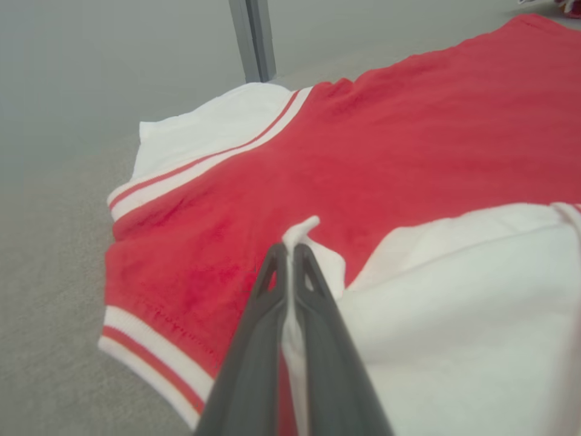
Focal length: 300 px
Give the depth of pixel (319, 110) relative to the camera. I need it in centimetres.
19.7 centimetres
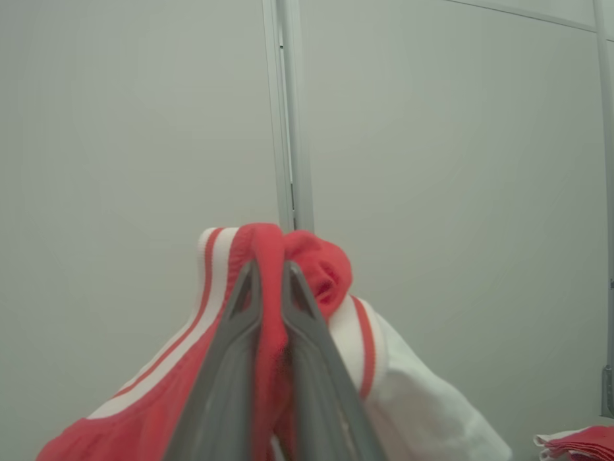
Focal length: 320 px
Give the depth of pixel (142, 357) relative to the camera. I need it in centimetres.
53.1 centimetres
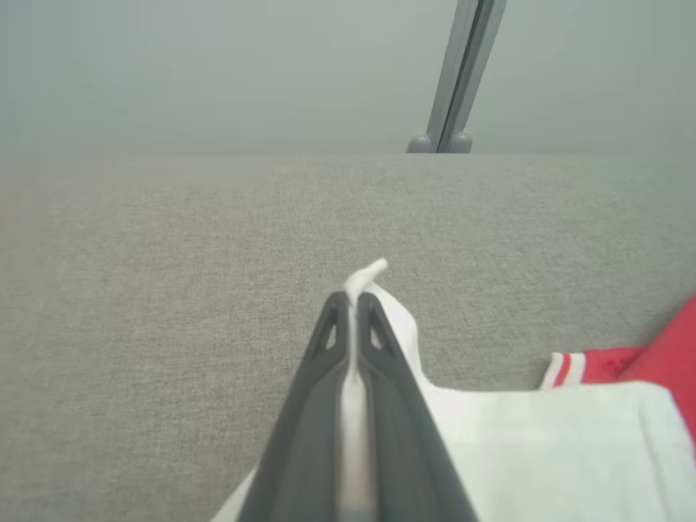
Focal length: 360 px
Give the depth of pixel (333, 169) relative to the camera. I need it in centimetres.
27.9 centimetres
